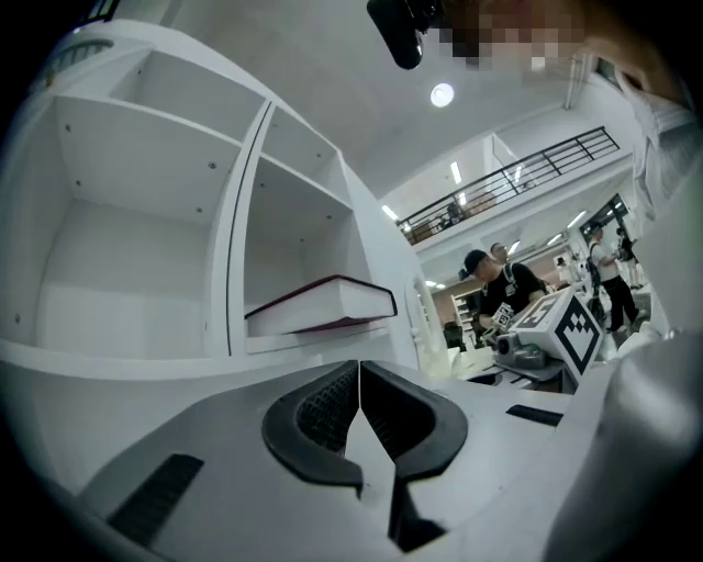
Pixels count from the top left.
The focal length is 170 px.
<question>Which is farther out, pixel [269, 319] or pixel [450, 245]?
1. pixel [269, 319] 2. pixel [450, 245]</question>
<answer>2.</answer>
<question>Which is farther out, pixel [209, 361] or pixel [260, 268]?
1. pixel [260, 268] 2. pixel [209, 361]</question>
<answer>1.</answer>
<question>Which is farther out, pixel [305, 187] or pixel [305, 349]?
1. pixel [305, 187] 2. pixel [305, 349]</question>
<answer>1.</answer>
<question>Distance of pixel [222, 265] from the lens?
1. 249 mm 2. 142 mm</question>
<answer>2.</answer>
<question>Determine the distance from pixel [450, 245] to pixel [305, 349].
1. 1719 mm 2. 7857 mm 3. 3675 mm 4. 804 mm</question>
<answer>3.</answer>
